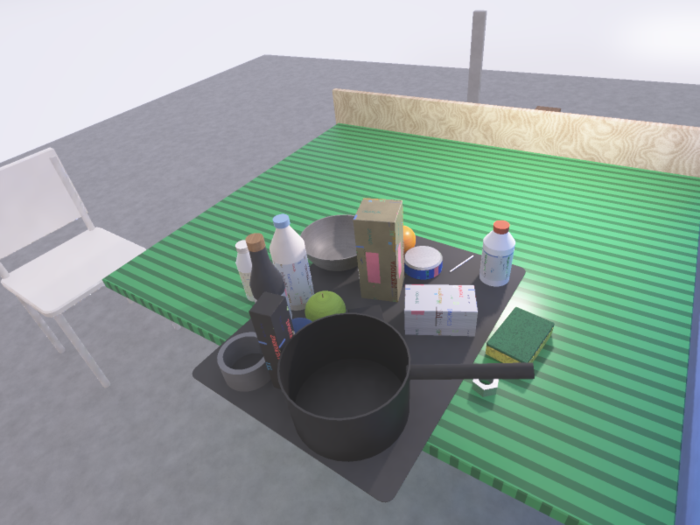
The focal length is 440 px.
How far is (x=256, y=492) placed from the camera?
148.7cm

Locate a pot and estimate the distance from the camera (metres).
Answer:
[360,382], 0.765 metres

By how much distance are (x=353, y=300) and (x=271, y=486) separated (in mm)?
920

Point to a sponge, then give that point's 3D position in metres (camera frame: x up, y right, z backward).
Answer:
(520,337), at (-0.131, 0.299, -0.779)

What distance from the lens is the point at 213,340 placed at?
908 millimetres

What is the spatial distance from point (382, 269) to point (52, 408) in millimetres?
1718

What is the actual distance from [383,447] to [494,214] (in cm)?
69.6

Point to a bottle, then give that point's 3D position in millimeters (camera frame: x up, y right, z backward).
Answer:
[497, 255], at (13, 291, -877)

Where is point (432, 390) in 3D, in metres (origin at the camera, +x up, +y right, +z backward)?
(-0.215, 0.138, -0.743)

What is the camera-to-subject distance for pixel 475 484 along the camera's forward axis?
4.722 ft

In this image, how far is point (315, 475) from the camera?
4.960 ft

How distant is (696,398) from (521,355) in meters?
0.27

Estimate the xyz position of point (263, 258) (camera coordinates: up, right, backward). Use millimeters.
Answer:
(7, -145, -749)

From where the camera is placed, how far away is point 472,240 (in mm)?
1060

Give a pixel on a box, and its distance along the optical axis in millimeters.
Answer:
(440, 310), 797 millimeters

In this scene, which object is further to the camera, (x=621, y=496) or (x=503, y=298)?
(x=503, y=298)

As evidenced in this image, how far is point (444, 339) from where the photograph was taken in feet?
2.72

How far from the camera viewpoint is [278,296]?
682mm

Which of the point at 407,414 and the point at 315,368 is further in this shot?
the point at 315,368

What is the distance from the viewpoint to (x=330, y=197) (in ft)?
4.21

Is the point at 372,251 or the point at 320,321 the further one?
the point at 372,251
